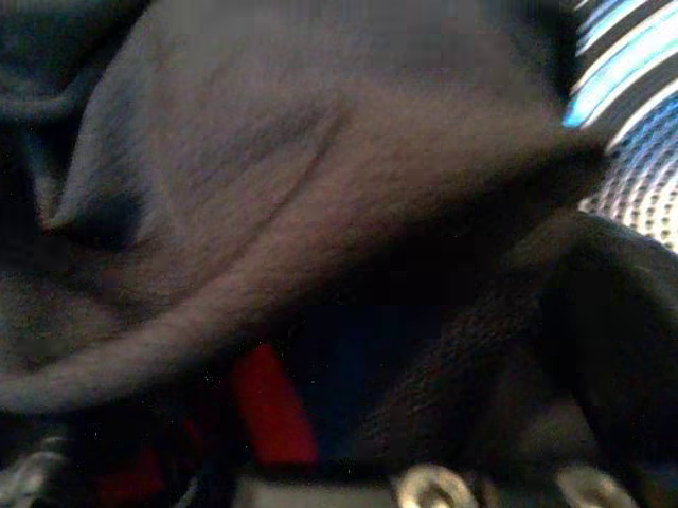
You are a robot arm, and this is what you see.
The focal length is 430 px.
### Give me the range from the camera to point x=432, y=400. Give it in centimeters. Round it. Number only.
7

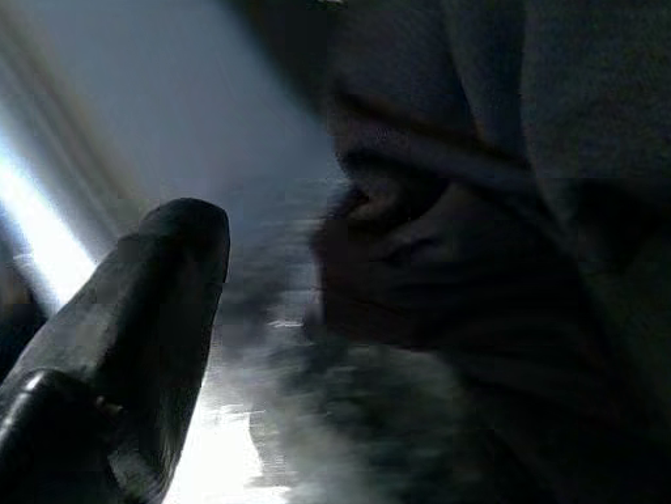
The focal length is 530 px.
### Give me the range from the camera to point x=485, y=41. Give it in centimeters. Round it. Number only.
7

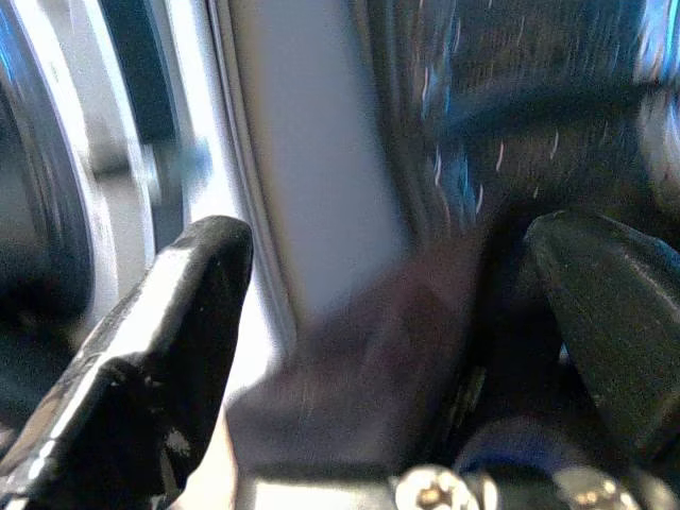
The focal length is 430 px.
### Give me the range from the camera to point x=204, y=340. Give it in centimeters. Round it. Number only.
7

